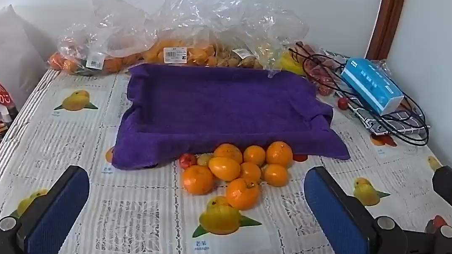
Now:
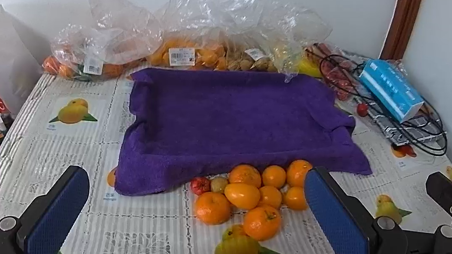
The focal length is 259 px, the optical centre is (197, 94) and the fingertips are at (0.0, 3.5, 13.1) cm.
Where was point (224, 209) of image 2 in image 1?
[208, 180]
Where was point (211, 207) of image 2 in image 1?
[196, 177]
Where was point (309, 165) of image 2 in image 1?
[286, 147]
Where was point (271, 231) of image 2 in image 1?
[250, 199]
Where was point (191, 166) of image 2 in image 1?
[180, 143]
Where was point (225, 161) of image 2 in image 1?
[210, 140]
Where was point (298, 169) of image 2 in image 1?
[276, 148]
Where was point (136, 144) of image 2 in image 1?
[132, 125]
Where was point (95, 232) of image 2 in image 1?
[93, 200]
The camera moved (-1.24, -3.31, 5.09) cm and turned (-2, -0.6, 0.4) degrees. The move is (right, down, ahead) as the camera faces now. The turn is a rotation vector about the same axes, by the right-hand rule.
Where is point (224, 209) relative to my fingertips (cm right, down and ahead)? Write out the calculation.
Match in image 1: (208, 180)
Lens distortion: too large to triangulate
Depth by eye: about 27.4 cm
Right of the camera: about 3.1 cm
Down from the camera: about 13.2 cm
Offset = (right, down, depth) - fingertips = (3.1, 13.2, 27.4) - (0.0, 3.5, 13.1) = (3.1, 9.7, 14.3) cm
If I closed now, would that point be between the fingertips? no
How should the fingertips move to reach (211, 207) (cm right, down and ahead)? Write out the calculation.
Match in image 1: (196, 177)
Lens distortion: too large to triangulate
Depth by eye: about 27.2 cm
Right of the camera: about 1.6 cm
Down from the camera: about 12.8 cm
Offset = (right, down, depth) - fingertips = (1.6, 12.8, 27.2) - (0.0, 3.5, 13.1) = (1.6, 9.3, 14.1) cm
If I closed now, would that point be between the fingertips? no
